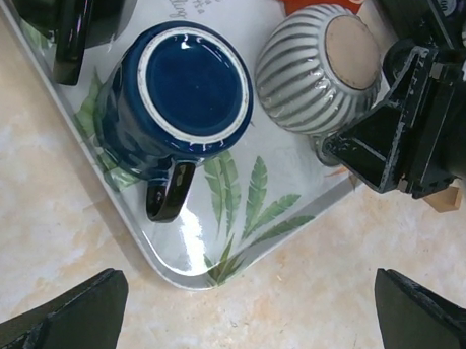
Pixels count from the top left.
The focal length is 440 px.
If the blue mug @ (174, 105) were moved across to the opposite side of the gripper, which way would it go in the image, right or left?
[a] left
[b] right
b
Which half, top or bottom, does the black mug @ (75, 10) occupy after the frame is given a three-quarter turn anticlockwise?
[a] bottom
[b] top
b
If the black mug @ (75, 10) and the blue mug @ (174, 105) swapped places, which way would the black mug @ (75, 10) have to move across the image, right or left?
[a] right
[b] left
a
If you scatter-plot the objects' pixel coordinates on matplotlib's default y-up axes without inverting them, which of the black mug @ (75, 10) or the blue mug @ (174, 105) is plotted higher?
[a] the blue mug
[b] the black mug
a
